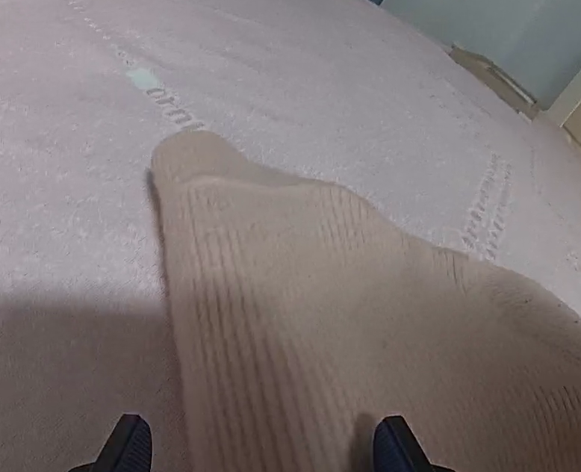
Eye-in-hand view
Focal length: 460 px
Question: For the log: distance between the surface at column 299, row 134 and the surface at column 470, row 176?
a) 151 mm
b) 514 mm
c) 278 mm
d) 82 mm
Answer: c

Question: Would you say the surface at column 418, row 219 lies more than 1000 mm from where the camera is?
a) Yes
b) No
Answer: b

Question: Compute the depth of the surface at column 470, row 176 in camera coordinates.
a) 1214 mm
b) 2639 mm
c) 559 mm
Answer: c

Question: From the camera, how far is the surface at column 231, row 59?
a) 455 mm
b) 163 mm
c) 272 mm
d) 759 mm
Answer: a

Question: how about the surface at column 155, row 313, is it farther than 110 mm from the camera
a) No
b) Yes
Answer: b

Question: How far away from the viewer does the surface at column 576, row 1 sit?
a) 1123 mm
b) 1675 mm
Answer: b

